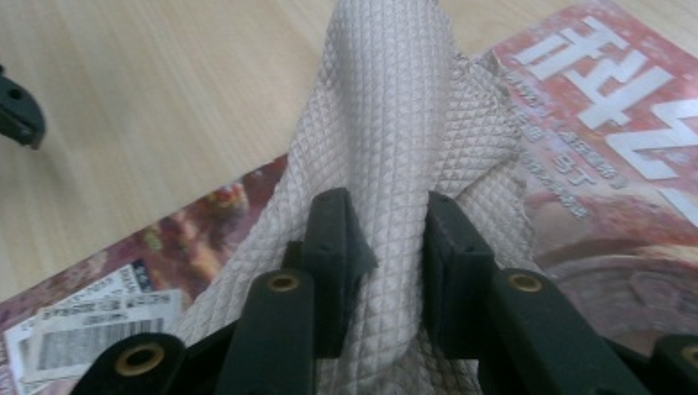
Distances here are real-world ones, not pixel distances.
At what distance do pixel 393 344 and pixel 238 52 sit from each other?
0.132 m

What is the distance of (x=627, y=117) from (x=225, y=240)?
144mm

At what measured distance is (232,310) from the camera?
0.083 meters

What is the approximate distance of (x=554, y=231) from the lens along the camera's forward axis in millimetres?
118

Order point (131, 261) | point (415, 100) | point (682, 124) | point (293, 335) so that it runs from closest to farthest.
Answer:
1. point (293, 335)
2. point (415, 100)
3. point (131, 261)
4. point (682, 124)

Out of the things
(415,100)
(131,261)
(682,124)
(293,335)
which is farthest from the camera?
(682,124)

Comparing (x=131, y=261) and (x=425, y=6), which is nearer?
(x=425, y=6)

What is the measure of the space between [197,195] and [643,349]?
13.9cm

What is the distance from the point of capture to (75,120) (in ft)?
0.471

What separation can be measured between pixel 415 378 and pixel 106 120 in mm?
139

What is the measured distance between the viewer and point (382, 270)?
0.077m

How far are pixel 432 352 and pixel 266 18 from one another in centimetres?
14.8

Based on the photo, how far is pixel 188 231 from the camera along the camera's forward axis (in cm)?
11.9

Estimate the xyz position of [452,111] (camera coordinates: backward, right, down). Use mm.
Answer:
(-106, 28, -24)

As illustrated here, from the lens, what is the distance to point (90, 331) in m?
0.107

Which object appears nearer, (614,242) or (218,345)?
(218,345)

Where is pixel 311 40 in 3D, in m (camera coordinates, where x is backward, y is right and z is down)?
(-0.160, -0.016, -0.065)

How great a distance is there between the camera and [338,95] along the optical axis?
101 mm

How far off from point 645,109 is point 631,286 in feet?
0.225

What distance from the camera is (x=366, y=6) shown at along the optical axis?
0.308 ft

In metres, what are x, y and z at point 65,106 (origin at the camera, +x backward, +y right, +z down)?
(-0.146, -0.109, -0.035)

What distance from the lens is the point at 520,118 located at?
0.450 feet

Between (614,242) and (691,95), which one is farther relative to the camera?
(691,95)
